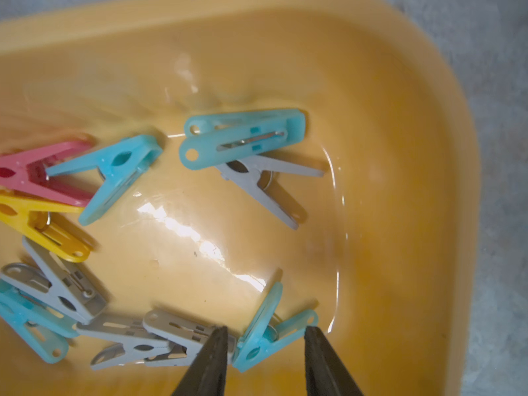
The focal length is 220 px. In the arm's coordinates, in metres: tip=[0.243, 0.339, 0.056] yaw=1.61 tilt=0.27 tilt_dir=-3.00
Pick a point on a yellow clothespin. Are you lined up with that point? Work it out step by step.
Yellow clothespin: at (23, 212)
Going straight down, the gripper lands at: (270, 287)
Error right in the image ~ -0.126 m
Error up in the image ~ 0.043 m
Image right, in the arm's axes = (cos(yaw), sin(yaw)) = (cos(1.61), sin(1.61)) = (-0.039, 0.999)
Image up, in the arm's axes = (-sin(yaw), cos(yaw)) = (-0.999, -0.039)
Move = error right * image right + error up * image up = -0.126 * (-0.039, 0.999) + 0.043 * (-0.999, -0.039) = (-0.038, -0.128) m
Target = tip + move = (0.243, 0.339) + (-0.038, -0.128) = (0.205, 0.211) m
Distance to move = sqrt((-0.038)**2 + (-0.128)**2) = 0.134 m
Lined up (within 0.02 m)? 0.134 >= 0.02, so no
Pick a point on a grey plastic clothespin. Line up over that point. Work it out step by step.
Grey plastic clothespin: at (65, 290)
Going straight down, the gripper lands at: (270, 287)
Error right in the image ~ -0.113 m
Error up in the image ~ 0.001 m
Image right, in the arm's axes = (cos(yaw), sin(yaw)) = (cos(1.61), sin(1.61)) = (-0.039, 0.999)
Image up, in the arm's axes = (-sin(yaw), cos(yaw)) = (-0.999, -0.039)
Move = error right * image right + error up * image up = -0.113 * (-0.039, 0.999) + 0.001 * (-0.999, -0.039) = (0.003, -0.113) m
Target = tip + move = (0.243, 0.339) + (0.003, -0.113) = (0.246, 0.226) m
Distance to move = sqrt(0.003**2 + (-0.113)**2) = 0.113 m
Already lined up (within 0.02 m)? 0.113 >= 0.02, so no
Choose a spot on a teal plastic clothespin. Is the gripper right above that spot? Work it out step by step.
Teal plastic clothespin: at (25, 315)
Going straight down, the gripper lands at: (270, 287)
Error right in the image ~ -0.142 m
Error up in the image ~ -0.015 m
Image right, in the arm's axes = (cos(yaw), sin(yaw)) = (cos(1.61), sin(1.61)) = (-0.039, 0.999)
Image up, in the arm's axes = (-sin(yaw), cos(yaw)) = (-0.999, -0.039)
Move = error right * image right + error up * image up = -0.142 * (-0.039, 0.999) + (-0.015) * (-0.999, -0.039) = (0.021, -0.141) m
Target = tip + move = (0.243, 0.339) + (0.021, -0.141) = (0.264, 0.198) m
Distance to move = sqrt(0.021**2 + (-0.141)**2) = 0.143 m
Lined up (within 0.02 m)? 0.143 >= 0.02, so no
